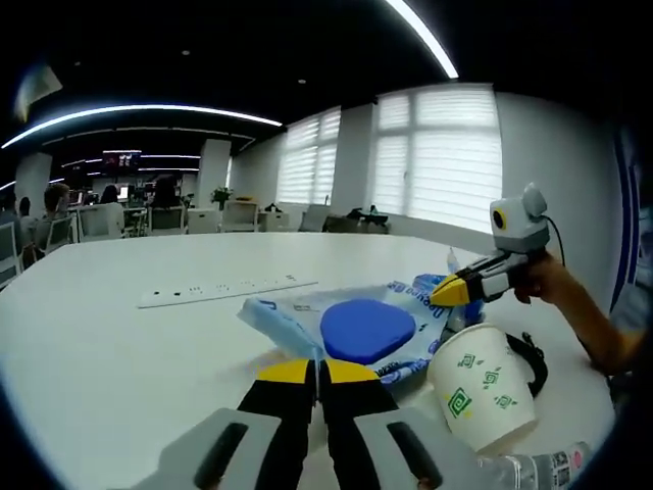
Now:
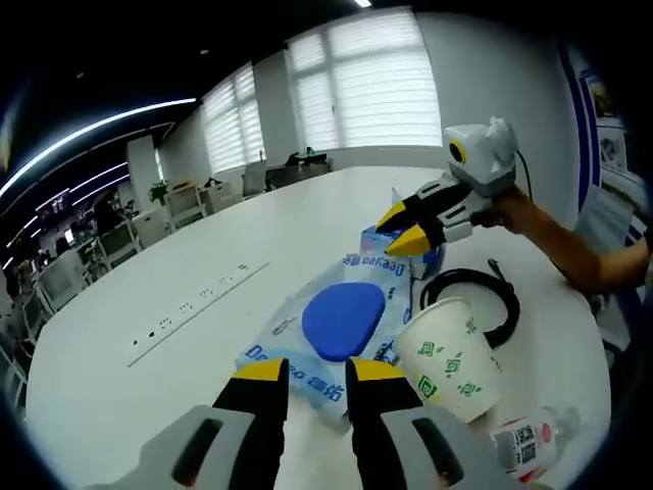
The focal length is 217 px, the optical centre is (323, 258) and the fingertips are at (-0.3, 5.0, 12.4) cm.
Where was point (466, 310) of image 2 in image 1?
[505, 338]
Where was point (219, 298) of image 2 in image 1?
[259, 292]
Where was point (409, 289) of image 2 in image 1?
[441, 331]
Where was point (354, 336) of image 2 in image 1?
[371, 347]
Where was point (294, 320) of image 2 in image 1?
[316, 311]
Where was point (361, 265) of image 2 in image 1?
[404, 294]
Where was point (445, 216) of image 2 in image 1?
[485, 271]
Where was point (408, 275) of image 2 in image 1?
[445, 320]
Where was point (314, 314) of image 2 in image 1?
[338, 316]
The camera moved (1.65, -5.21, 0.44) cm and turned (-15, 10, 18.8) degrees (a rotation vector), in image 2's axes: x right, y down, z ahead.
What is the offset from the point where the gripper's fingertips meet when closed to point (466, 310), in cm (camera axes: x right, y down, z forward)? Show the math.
In image 1: (505, 338)
Lens distortion: large, but it mostly cancels out here
With the camera's turn undone = (505, 338) rotated by (15, -10, -18.8) degrees = (450, 226)
Shift in y = 226 - 310 = -84 px
Pixels from centre = 226 - 258 = -32 px
Depth = (focal length * move down - pixels from centre * move ahead) / shift = (217 * (-5.21) - (-32) * 0.44) / (-84) = (-1130.57 - (-14.08)) / (-84) = -1116.49 / (-84) = 13.3 cm
Right of the camera ~ 10.8 cm
Down from the camera ~ 3.9 cm
From the fingertips = (right, down, depth) - fingertips = (10.8, 3.9, 13.3) - (-0.3, 5.0, 12.4) = (11.1, -1.1, 0.9) cm
Between the fingers? no
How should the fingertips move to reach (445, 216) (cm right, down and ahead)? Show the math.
In image 1: (485, 271)
Lens distortion: too large to triangulate
Depth ~ 20.0 cm
Right of the camera ~ 12.9 cm
Down from the camera ~ -4.4 cm
From the fingertips = (right, down, depth) - fingertips = (12.9, -4.4, 20.0) - (-0.3, 5.0, 12.4) = (13.2, -9.4, 7.6) cm
Between the fingers? no
